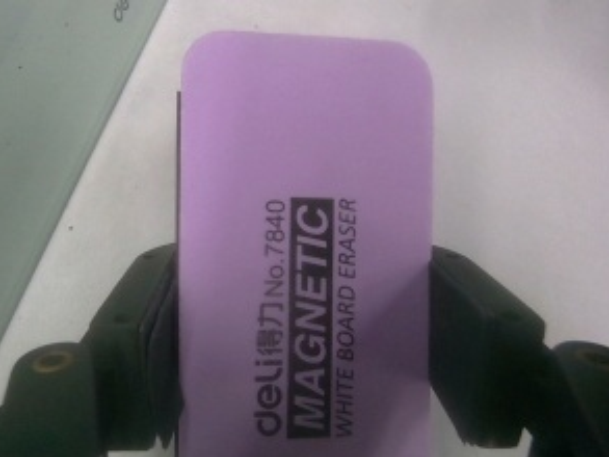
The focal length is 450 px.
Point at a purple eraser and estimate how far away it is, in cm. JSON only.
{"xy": [306, 109], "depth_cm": 8.4}
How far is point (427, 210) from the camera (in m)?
0.09
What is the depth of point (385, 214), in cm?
8.6
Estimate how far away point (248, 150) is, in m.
0.08
